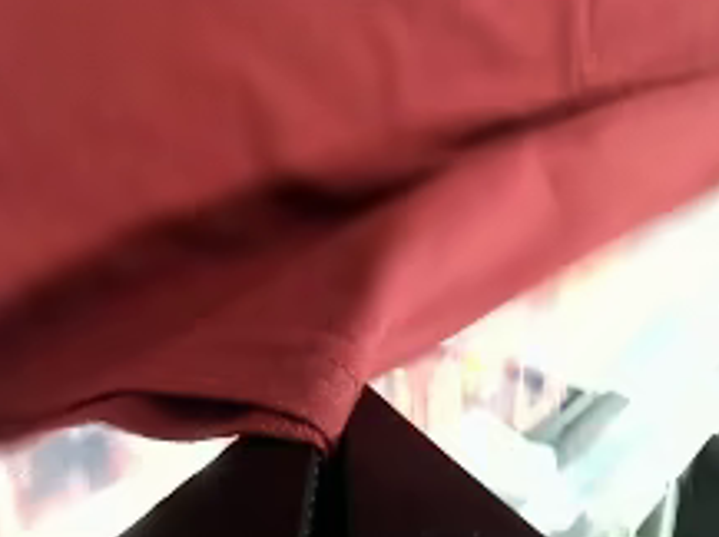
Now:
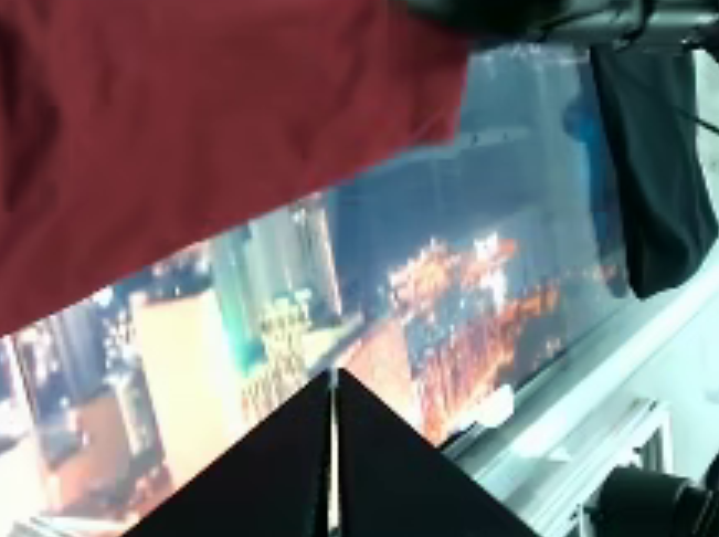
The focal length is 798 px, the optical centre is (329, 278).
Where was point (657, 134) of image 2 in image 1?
out of view
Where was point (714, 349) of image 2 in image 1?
out of view
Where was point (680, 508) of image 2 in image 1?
out of view
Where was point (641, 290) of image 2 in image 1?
out of view
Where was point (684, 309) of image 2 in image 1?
out of view
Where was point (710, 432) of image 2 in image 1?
out of view
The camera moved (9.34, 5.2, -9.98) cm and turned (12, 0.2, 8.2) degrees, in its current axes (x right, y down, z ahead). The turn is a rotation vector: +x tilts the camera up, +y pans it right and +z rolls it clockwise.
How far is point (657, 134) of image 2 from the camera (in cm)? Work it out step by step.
Same point in image 1: out of view, so can't triangulate
Estimated depth ≈ 83.6 cm
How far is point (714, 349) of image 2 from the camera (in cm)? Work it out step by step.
Same point in image 1: out of view, so can't triangulate
Estimated depth ≈ 109.2 cm
